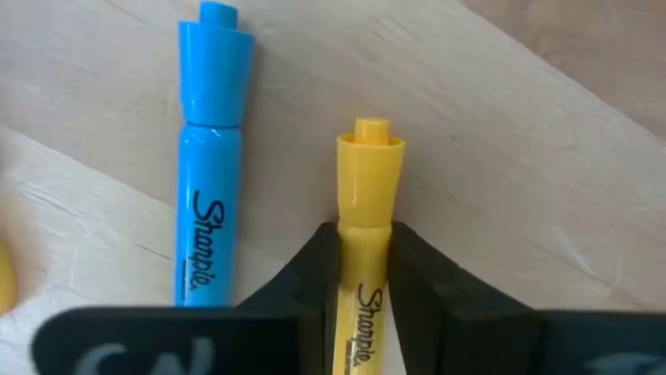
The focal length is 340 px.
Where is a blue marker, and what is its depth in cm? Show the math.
Location: (215, 47)
Opposite edges: (178, 153), (241, 154)
Span in the image = √((241 - 178)² + (154 - 153)²) = 63 px
Physical span ≈ 1.5 cm
Depth = focal length · physical span / span in the image = 340 · 1.5 / 63 = 8.1 cm
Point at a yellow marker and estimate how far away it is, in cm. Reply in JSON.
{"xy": [370, 151], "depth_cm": 8.7}
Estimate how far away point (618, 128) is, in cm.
9.8
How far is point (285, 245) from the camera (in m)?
0.110
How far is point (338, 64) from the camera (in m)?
0.093
